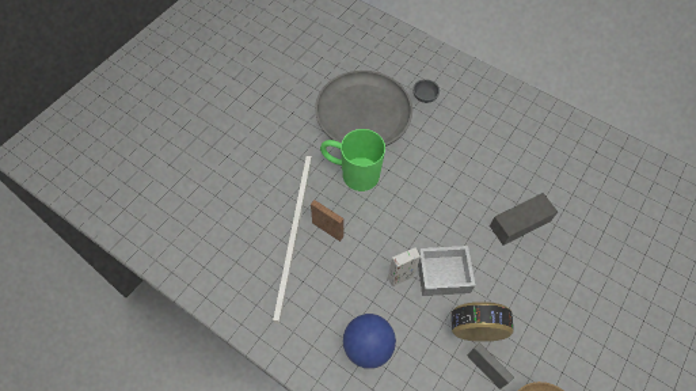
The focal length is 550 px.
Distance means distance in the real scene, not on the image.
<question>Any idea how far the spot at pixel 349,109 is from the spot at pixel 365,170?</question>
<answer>approximately 18.9 cm</answer>
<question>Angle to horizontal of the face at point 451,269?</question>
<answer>approximately 0 deg</answer>
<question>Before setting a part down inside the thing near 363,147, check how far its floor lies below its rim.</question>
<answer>approximately 8.1 cm</answer>
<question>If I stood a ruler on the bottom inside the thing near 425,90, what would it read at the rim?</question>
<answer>approximately 1.3 cm</answer>
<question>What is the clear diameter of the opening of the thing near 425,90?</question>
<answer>approximately 4.4 cm</answer>
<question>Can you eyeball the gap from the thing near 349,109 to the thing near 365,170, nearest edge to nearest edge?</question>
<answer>approximately 0.8 cm</answer>
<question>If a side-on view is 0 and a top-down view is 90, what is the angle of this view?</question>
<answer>approximately 62 deg</answer>
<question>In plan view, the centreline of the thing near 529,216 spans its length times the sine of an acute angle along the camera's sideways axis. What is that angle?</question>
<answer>approximately 61 deg</answer>
